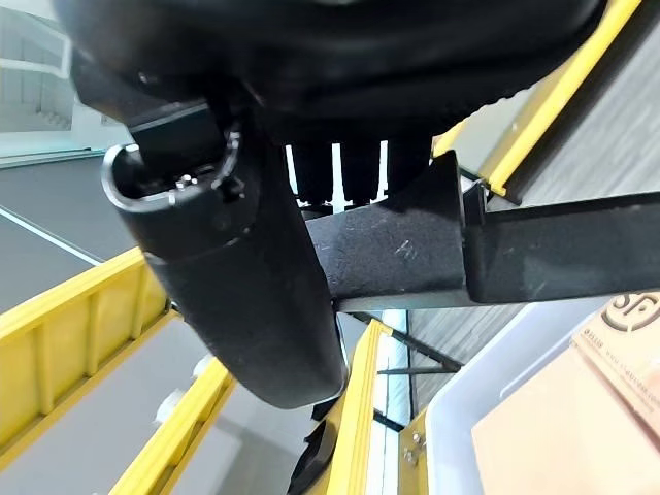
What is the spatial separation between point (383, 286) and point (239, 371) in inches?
1.86

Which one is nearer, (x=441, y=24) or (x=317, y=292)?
(x=441, y=24)

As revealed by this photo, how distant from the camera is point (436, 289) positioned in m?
0.091

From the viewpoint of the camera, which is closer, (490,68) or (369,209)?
(490,68)

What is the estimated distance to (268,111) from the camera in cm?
5.6

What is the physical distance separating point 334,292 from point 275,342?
0.037 meters

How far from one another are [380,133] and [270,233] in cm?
4.3

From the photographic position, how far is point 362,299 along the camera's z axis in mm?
97

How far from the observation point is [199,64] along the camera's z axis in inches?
1.80

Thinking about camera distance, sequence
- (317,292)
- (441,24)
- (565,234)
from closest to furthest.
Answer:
(441,24) → (317,292) → (565,234)

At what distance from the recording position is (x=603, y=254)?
83 mm

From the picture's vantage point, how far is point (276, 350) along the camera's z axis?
68 mm

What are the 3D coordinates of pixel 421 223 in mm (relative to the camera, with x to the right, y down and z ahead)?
(29, -10, 98)

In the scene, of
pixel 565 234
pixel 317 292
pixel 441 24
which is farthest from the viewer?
pixel 565 234

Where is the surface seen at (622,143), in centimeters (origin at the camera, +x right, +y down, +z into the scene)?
(106.2, -39.1, 111.0)

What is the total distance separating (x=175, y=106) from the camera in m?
0.049

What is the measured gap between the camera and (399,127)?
76 mm

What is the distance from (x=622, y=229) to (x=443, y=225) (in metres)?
0.045

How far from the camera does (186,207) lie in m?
0.046

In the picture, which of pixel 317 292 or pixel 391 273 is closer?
pixel 317 292

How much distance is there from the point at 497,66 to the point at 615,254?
67mm

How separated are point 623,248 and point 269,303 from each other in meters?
0.093

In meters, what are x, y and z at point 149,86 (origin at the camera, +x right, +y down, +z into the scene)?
(-0.027, -0.025, 0.047)
